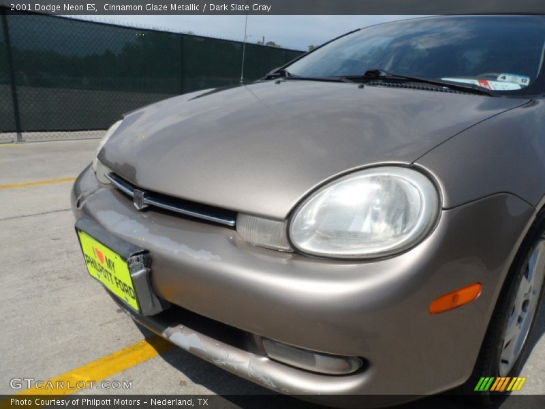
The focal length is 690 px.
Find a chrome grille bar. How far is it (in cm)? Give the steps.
Location: (168, 202)
Opposite edges: (105, 175), (234, 225)
Size in the image = sqrt((234 - 105)**2 + (225 - 175)**2) = 138 px
Actual size ~ 33.8 cm
Distance = focal length * actual size / size in the image = 690 * 33.8 / 138 = 169.0 cm
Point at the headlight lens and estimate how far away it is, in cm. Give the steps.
Location: (366, 214)
Opposite edges: (289, 233), (437, 196)
Size in the image = sqrt((437 - 289)**2 + (233 - 196)**2) = 153 px
Actual size ~ 33.4 cm
Distance = focal length * actual size / size in the image = 690 * 33.4 / 153 = 150.6 cm
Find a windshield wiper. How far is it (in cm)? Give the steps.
Location: (422, 80)
Opposite edges: (346, 76), (496, 94)
Size in the image = sqrt((496 - 346)**2 + (94 - 76)**2) = 151 px
Actual size ~ 45.9 cm
Distance = focal length * actual size / size in the image = 690 * 45.9 / 151 = 209.7 cm
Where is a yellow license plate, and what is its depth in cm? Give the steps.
Location: (108, 269)
Opposite edges: (78, 230), (139, 311)
Size in the image = sqrt((139 - 78)**2 + (311 - 230)**2) = 101 px
Actual size ~ 25.5 cm
Distance = focal length * actual size / size in the image = 690 * 25.5 / 101 = 174.2 cm
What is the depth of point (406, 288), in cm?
141.5
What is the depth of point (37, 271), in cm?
242.3
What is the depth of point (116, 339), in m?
2.009
